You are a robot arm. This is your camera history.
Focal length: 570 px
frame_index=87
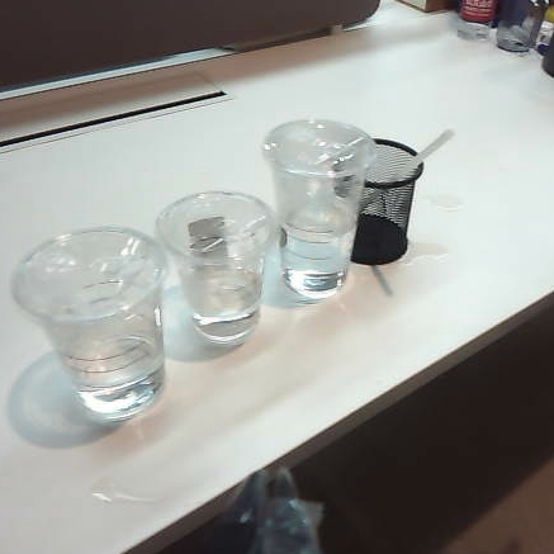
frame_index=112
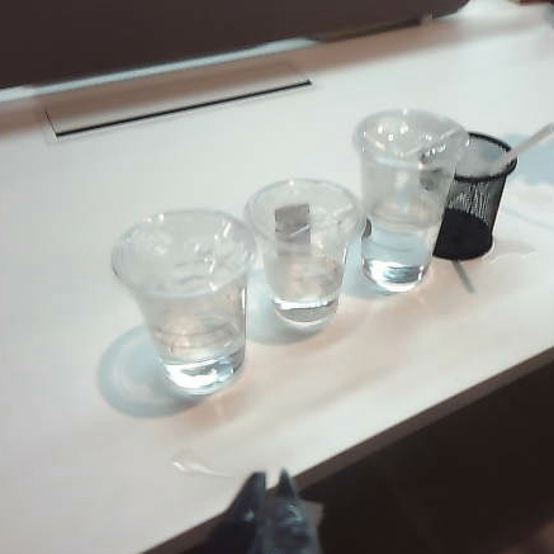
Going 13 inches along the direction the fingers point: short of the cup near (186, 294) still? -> no
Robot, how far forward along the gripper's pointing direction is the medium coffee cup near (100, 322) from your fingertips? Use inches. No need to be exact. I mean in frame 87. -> 9
